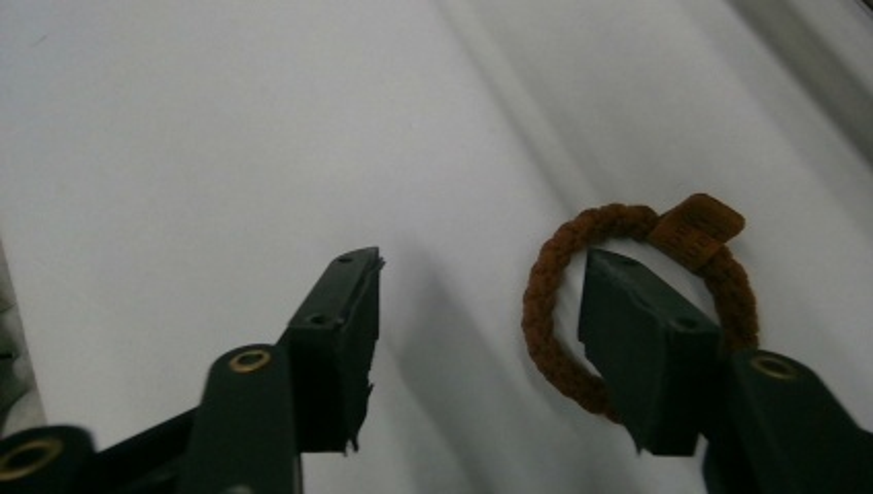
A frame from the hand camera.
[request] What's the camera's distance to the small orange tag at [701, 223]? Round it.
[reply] The depth is 10 cm.
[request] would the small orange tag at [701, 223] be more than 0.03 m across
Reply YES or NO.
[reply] NO.
